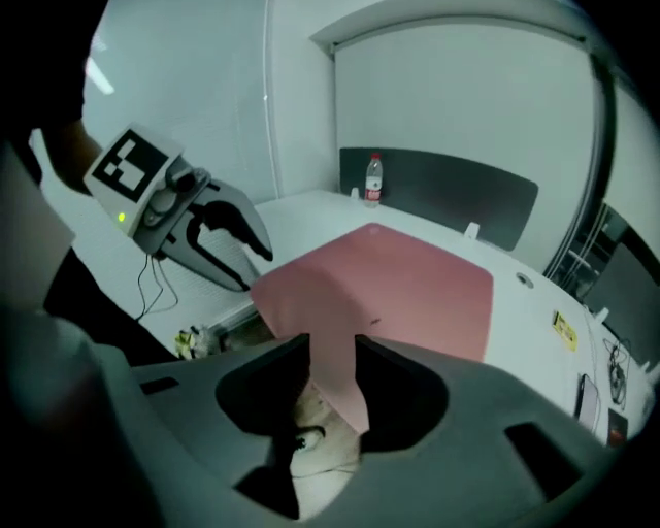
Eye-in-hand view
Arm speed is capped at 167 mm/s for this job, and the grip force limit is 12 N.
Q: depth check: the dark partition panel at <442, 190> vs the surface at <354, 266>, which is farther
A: the dark partition panel at <442, 190>
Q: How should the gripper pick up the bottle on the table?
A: Grip its middle gently, keeping it upright.
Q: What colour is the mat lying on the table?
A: The mat is pink.
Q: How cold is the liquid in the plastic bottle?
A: I can't tell its temperature from a photo.
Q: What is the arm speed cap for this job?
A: The arm speed is capped at 167 mm/s.
